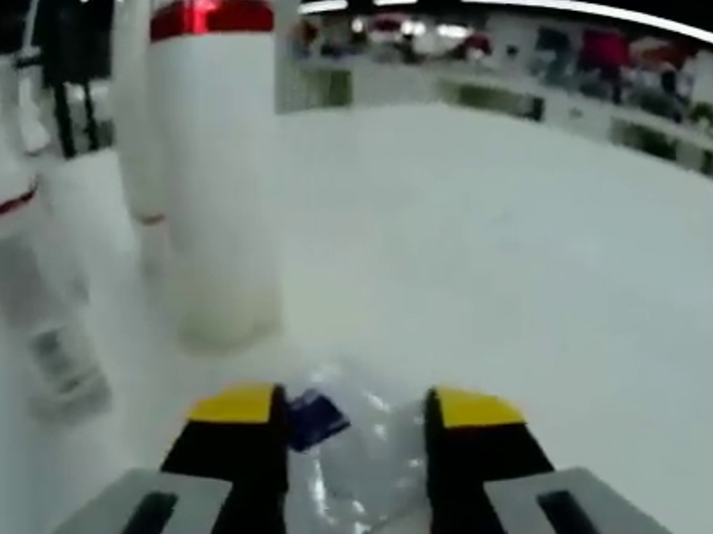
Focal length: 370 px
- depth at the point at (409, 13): 389.7cm.
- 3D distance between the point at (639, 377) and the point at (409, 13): 497.5cm.
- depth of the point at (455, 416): 9.3cm.
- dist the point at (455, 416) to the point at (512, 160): 45.6cm.
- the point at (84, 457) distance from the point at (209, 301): 8.5cm.
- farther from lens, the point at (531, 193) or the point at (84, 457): The point at (531, 193).
